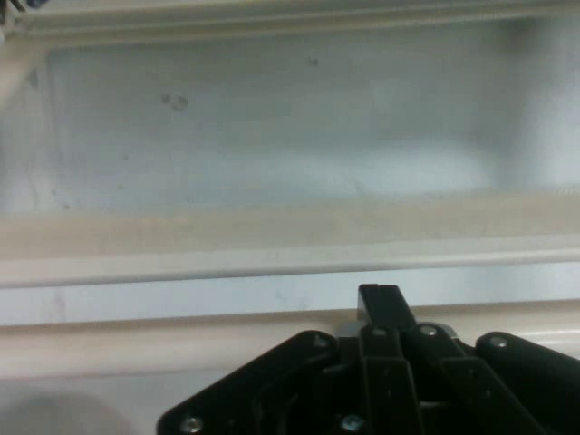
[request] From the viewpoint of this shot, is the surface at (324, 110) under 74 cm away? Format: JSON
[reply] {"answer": true}
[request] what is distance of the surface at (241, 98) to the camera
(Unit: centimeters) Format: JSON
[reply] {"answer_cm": 40.1}
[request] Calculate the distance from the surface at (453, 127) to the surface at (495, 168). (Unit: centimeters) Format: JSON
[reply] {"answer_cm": 4.0}
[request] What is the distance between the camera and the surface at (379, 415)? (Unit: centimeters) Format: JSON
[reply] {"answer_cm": 9.7}
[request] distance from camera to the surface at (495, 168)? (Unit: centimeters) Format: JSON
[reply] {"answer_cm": 38.3}
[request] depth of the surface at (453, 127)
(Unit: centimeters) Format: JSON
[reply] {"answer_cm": 38.7}
